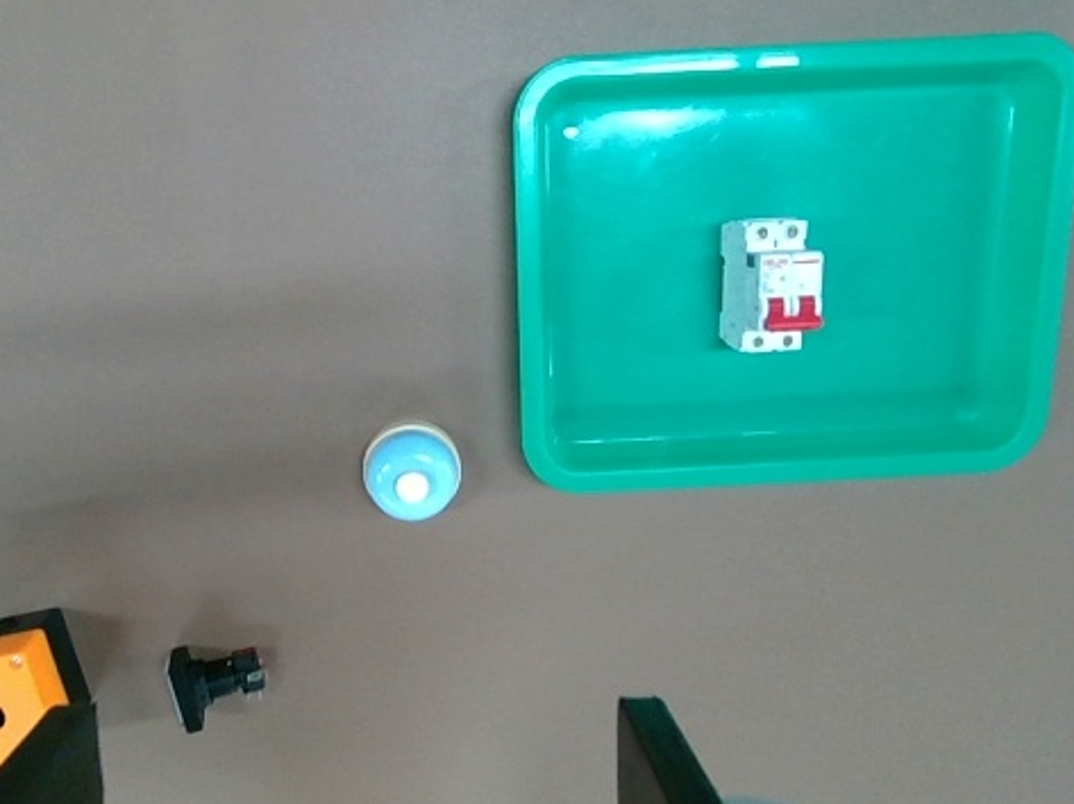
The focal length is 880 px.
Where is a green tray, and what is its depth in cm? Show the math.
Position in the image: (927, 155)
Edges: (519, 276), (1066, 250)
Size in pixels = √((1066 − 519)² + (276 − 250)²) = 548 px
Physical size ≈ 33.1 cm
Distance = focal length × physical size / size in pixels = 880 × 33.1 / 548 = 53.2 cm
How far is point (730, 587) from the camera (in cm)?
60.6
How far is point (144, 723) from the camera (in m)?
0.632
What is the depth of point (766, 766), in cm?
64.0
